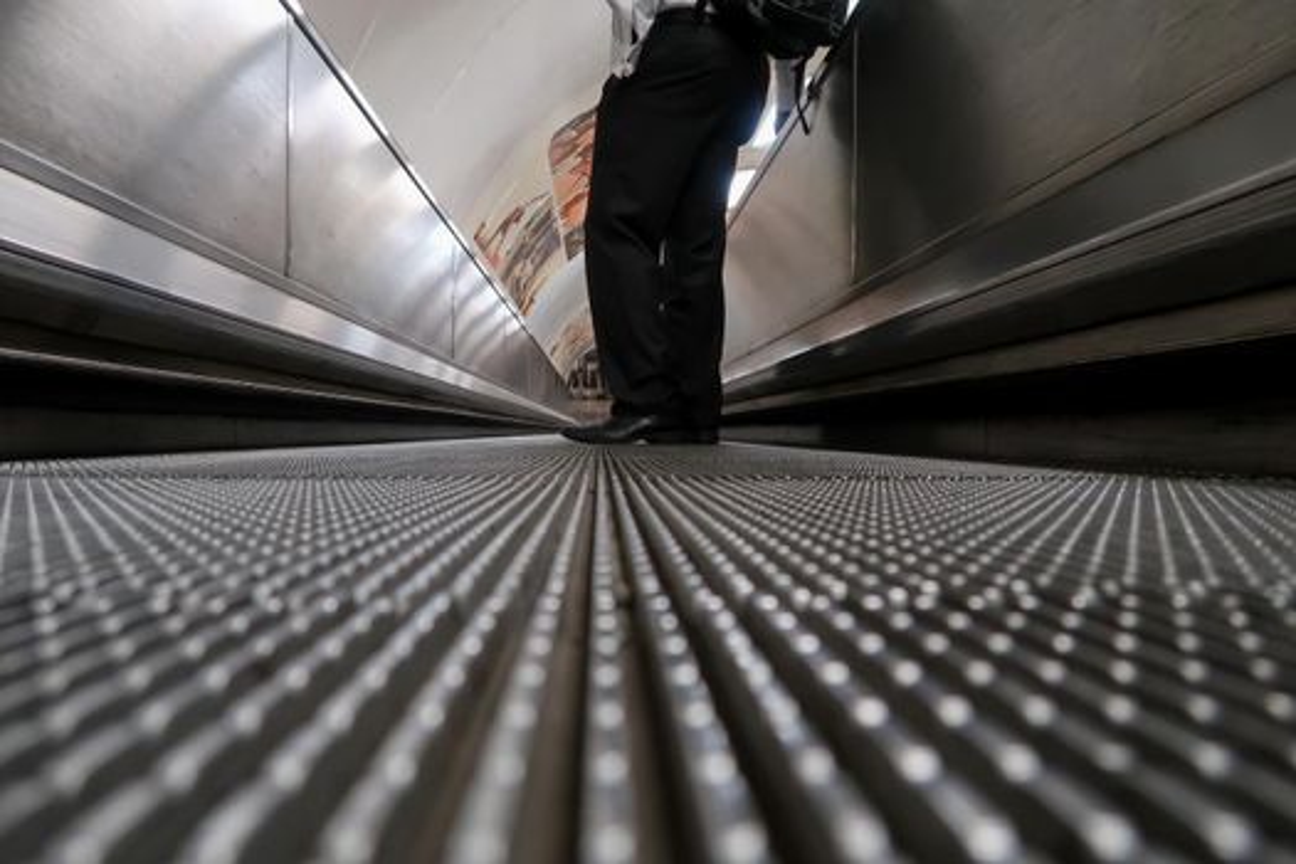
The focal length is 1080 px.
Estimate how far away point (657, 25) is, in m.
2.462
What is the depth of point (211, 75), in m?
2.340
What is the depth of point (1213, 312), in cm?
159.8
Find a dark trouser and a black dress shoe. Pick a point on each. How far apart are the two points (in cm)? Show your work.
Dark trouser: at (670, 218), depth ≈ 268.0 cm
Black dress shoe: at (623, 430), depth ≈ 260.8 cm
Gap across the image ≈ 53.7 cm
Depth gap = 268.0 − 260.8 = 7.2 cm
Straight-line distance = √(gap across the image² + depth gap²) = √(53.7² + 7.2²) = 54.2 cm
